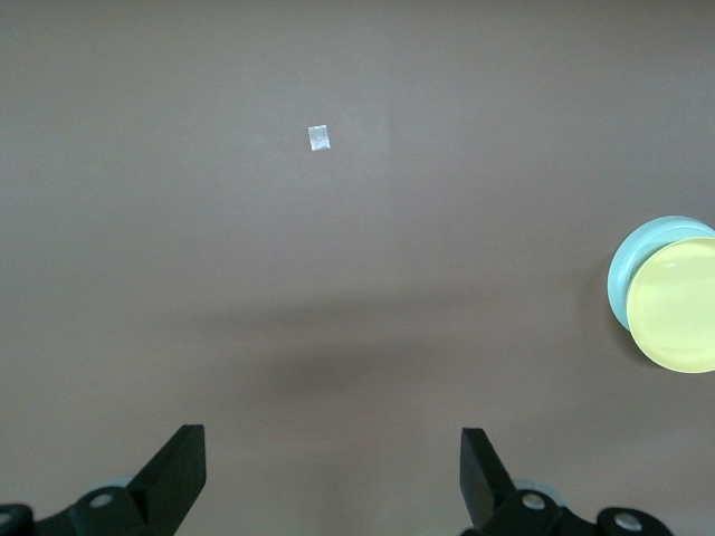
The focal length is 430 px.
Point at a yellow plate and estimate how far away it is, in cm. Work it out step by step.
Pixel: (671, 290)
Endpoints: (670, 245), (670, 369)
Apparent size = 369 - 245 = 124 px
Physical size: about 17.1 cm
Distance = focal length * physical size / apparent size = 430 * 17.1 / 124 = 59.3 cm
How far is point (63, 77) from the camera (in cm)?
53.5
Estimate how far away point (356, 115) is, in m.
0.559
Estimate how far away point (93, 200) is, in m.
0.558
